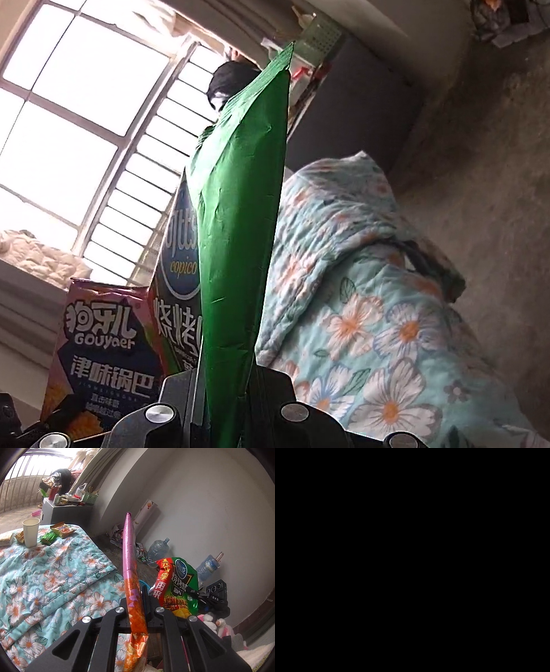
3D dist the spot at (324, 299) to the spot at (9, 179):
299 centimetres.
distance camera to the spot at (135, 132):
236 centimetres.
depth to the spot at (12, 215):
233 centimetres.
